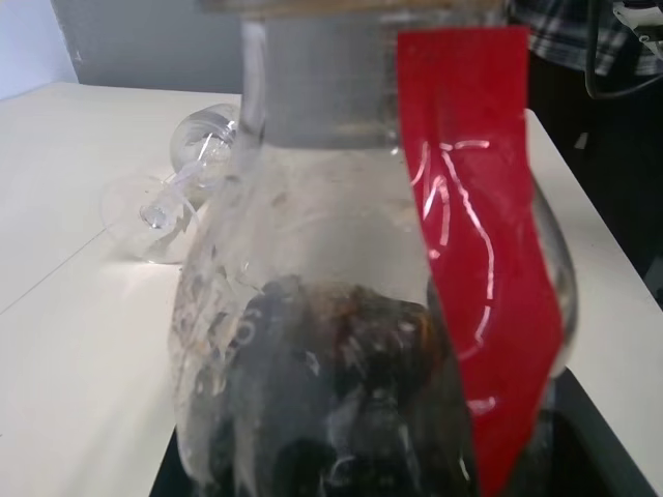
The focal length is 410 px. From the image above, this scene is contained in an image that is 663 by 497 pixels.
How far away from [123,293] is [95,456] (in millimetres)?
116

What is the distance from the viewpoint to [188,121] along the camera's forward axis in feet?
1.13

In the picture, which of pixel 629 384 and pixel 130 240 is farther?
pixel 130 240

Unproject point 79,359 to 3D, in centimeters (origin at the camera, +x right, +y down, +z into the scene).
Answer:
(-14.4, 6.1, 22.6)

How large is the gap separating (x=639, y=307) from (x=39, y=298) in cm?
39.3

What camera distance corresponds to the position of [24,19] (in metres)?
0.69

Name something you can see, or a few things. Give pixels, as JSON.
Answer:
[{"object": "red label", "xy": [478, 259]}, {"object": "dark drink", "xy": [332, 405]}]

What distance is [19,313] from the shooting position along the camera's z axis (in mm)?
258

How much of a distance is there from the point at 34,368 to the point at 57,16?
0.81 m

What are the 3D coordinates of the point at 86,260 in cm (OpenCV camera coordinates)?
(-18.5, 0.7, 30.2)

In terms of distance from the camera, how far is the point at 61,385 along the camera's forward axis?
0.697ft

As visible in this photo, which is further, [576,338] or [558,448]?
[576,338]

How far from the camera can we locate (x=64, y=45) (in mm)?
772

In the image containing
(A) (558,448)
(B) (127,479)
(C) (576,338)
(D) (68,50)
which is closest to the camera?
(A) (558,448)

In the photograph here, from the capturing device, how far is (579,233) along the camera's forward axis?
0.33m

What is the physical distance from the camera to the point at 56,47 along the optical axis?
0.75 meters

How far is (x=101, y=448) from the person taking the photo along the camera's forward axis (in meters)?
0.18

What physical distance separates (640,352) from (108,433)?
0.936 ft
